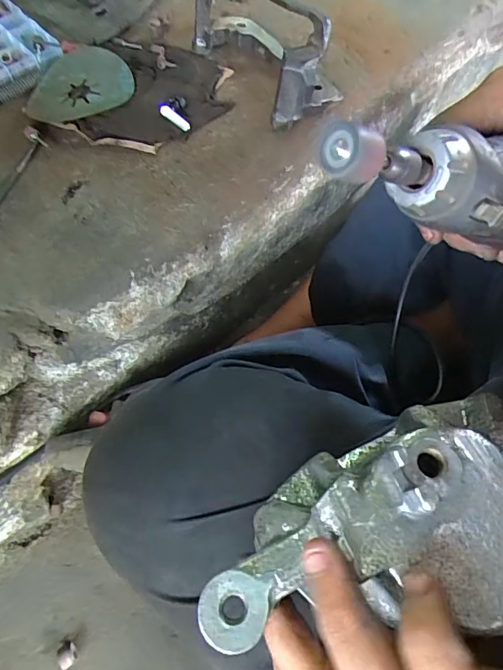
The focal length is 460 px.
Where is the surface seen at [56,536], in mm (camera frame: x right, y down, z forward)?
(-201, 208, 473)

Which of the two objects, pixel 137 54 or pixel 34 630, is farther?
pixel 137 54

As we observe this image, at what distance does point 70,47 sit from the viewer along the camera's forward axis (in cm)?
48.9

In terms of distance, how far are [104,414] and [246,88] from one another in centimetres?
36.1

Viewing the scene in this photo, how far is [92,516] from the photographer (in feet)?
0.911

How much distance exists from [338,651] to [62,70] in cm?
56.2

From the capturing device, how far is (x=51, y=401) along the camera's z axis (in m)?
0.435

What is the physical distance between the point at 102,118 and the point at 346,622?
46.0 cm

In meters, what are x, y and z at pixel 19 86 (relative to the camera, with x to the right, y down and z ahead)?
(-0.245, -0.262, 0.484)

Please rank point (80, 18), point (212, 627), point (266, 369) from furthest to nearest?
point (80, 18), point (266, 369), point (212, 627)

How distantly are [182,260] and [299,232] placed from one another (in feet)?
0.550

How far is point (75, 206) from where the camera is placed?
0.396 metres

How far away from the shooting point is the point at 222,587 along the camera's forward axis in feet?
0.504

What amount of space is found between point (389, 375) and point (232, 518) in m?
0.193

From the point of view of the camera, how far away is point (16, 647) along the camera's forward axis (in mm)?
424

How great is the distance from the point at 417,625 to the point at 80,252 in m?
0.343

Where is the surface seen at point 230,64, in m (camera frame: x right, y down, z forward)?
(-0.023, -0.298, 0.505)

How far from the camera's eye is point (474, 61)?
546 millimetres

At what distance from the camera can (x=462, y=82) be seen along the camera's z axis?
0.552 meters

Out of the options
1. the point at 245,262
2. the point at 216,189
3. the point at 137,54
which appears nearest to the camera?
the point at 216,189

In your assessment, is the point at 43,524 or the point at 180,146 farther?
the point at 43,524

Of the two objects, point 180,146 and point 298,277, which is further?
point 298,277

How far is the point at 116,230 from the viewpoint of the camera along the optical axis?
1.254 feet
